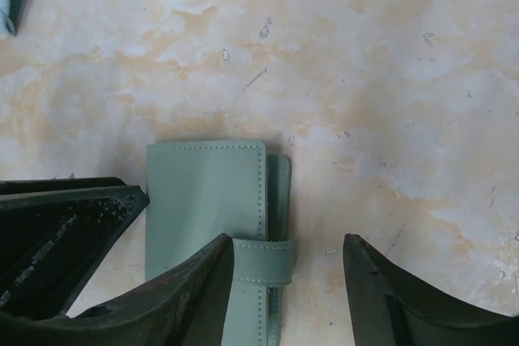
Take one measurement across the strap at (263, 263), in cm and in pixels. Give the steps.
Physical size ≈ 2.1 cm
Opposite edges: (263, 241), (263, 285)
Apparent size = 285 - 241 = 44 px
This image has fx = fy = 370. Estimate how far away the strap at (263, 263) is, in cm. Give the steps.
Depth = focal length * physical size / apparent size = 370 * 2.1 / 44 = 17.7 cm
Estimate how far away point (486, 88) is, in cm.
15.6
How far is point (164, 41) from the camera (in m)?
0.202
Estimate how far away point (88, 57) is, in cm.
21.9
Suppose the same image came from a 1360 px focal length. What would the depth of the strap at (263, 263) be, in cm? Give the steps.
Depth = focal length * physical size / apparent size = 1360 * 2.1 / 44 = 64.9 cm
